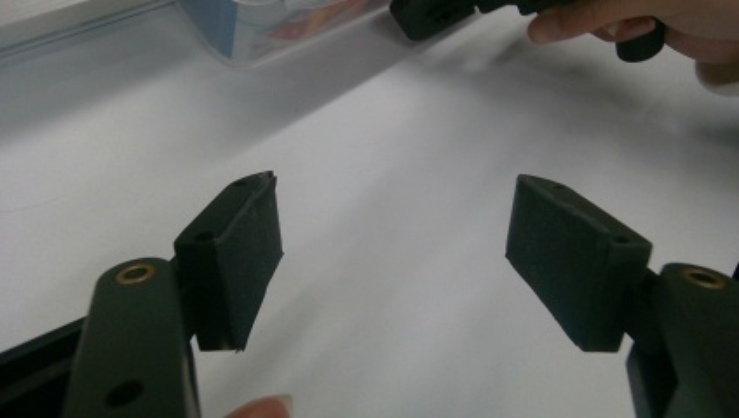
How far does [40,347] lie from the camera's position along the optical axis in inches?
2.38

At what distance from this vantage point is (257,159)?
0.569ft

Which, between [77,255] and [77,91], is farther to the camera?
[77,91]

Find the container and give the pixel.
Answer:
(253, 26)

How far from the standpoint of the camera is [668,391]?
6.2 centimetres

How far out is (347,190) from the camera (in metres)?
0.176

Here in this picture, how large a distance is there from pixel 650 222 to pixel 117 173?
0.267 meters

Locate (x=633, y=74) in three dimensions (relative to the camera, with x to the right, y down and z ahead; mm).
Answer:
(193, -99, 274)

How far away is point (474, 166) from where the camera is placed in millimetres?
199

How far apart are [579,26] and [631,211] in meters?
0.110

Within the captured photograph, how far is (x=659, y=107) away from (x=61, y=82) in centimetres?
35.4

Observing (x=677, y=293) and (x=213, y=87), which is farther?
(x=213, y=87)

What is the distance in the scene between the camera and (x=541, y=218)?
9.4cm

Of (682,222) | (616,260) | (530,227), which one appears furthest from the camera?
(682,222)

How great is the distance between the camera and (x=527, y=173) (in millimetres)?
205

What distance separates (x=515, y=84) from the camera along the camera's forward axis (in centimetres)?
23.9

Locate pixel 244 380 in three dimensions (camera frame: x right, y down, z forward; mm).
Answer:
(-43, 60, 131)

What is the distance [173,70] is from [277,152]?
0.230 ft
